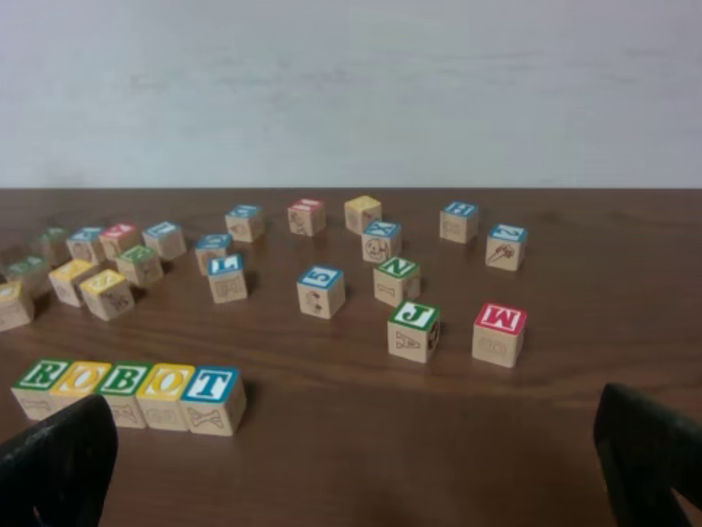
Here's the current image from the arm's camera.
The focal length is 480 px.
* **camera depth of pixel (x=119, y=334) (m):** 0.398
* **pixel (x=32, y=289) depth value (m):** 0.449
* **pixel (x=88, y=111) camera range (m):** 0.648
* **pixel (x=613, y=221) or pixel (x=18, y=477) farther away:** pixel (x=613, y=221)
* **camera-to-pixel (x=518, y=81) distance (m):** 0.543
